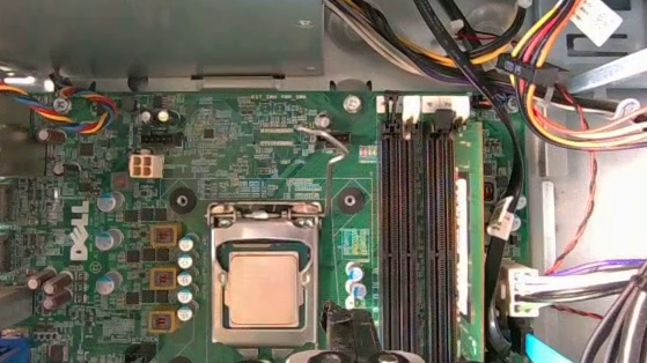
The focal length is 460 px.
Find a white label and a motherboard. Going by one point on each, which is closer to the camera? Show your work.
White label: pixel (595, 20), depth ≈ 17.4 cm
Motherboard: pixel (181, 243), depth ≈ 19.6 cm
Comparison: 17.4 < 19.6
Closer: white label
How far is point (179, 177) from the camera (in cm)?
20.7
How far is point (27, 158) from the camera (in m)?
0.195
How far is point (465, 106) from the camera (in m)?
0.189
